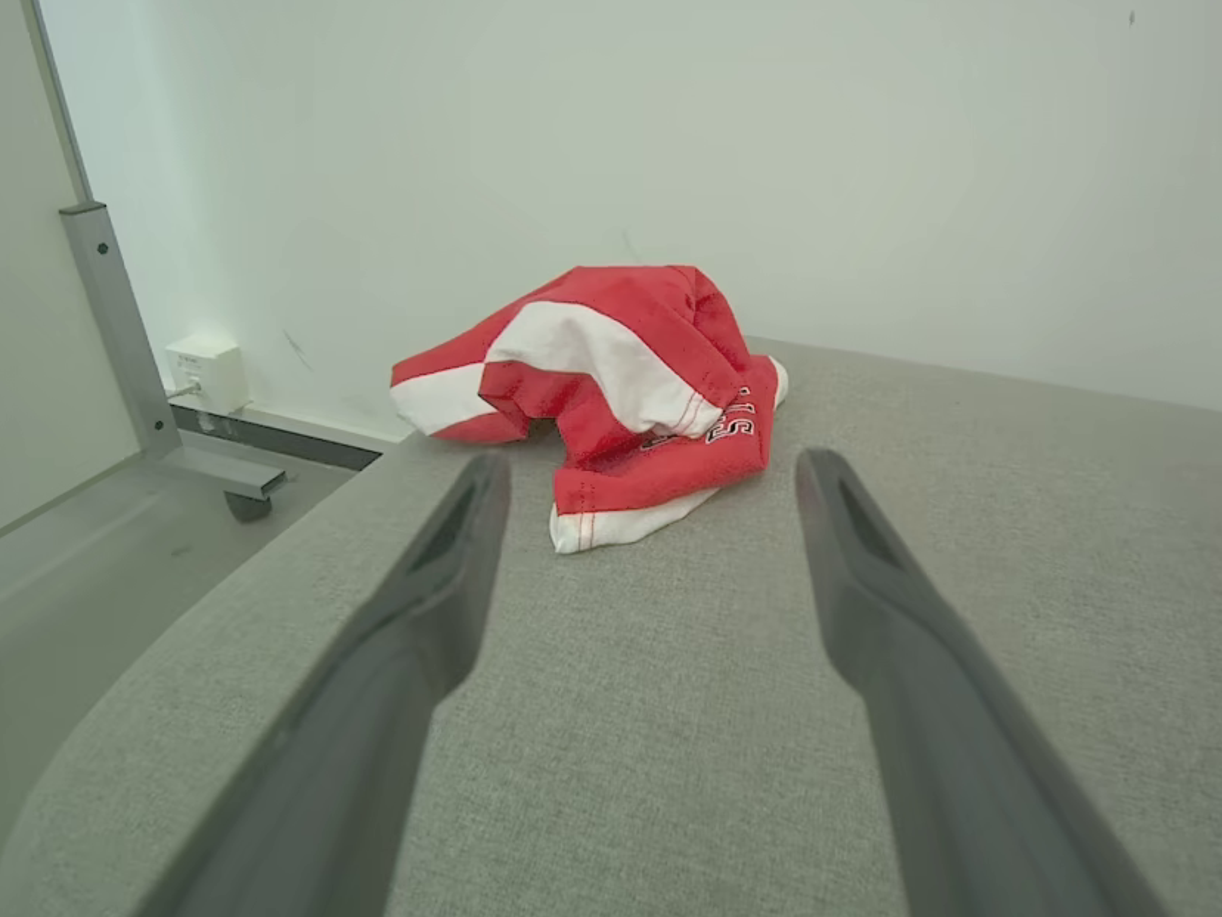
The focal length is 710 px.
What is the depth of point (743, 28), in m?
0.610
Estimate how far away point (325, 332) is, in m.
0.893
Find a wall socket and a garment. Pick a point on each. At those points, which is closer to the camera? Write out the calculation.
Wall socket: at (204, 371), depth ≈ 92.4 cm
Garment: at (614, 386), depth ≈ 33.5 cm
Depths: 33.5 < 92.4
Closer to the camera: garment
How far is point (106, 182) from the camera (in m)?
0.802
